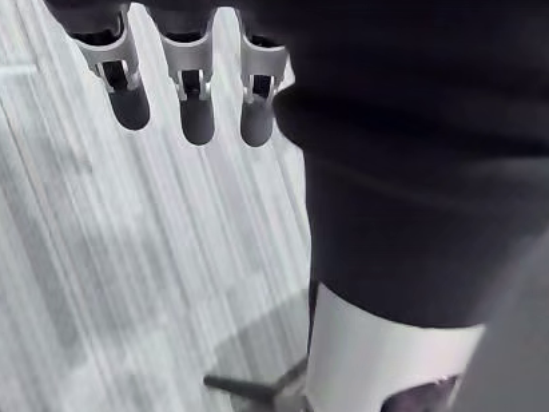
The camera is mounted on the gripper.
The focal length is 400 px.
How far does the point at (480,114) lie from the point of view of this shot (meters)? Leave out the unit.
0.050
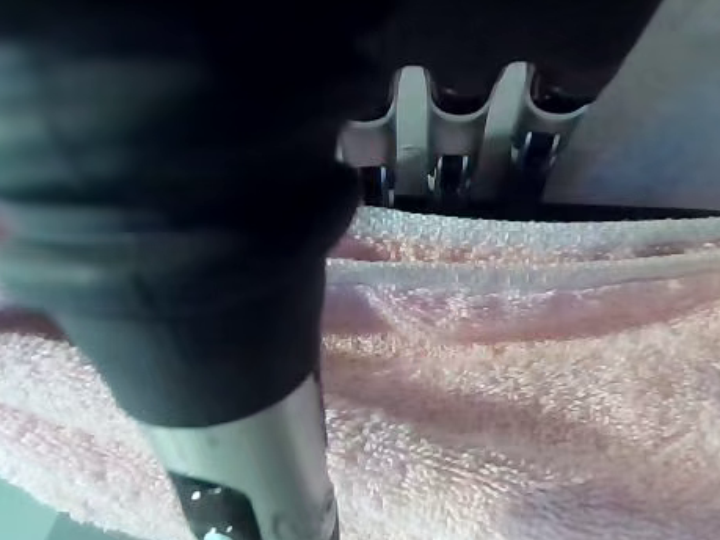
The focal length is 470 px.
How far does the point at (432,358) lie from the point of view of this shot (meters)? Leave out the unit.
0.102
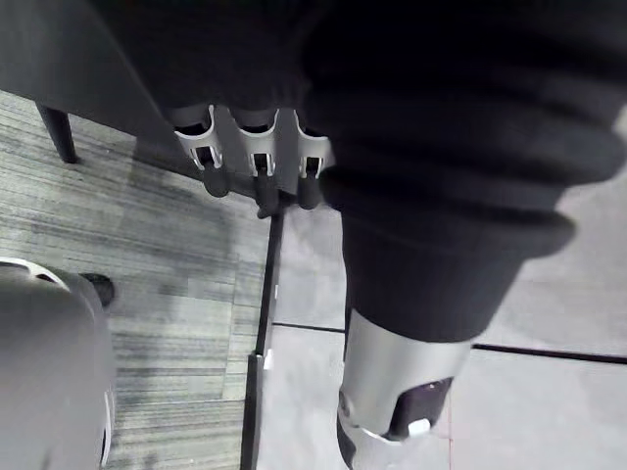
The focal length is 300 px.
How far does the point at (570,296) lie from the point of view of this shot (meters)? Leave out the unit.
0.277
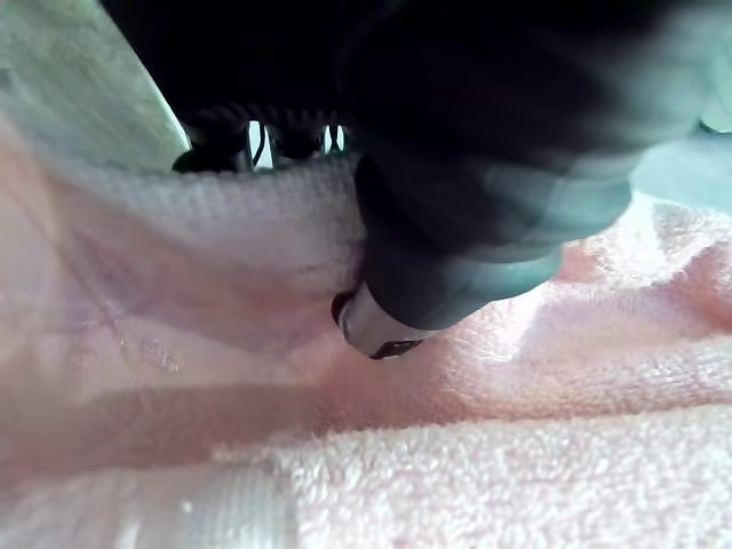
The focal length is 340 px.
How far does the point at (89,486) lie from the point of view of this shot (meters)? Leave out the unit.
0.114
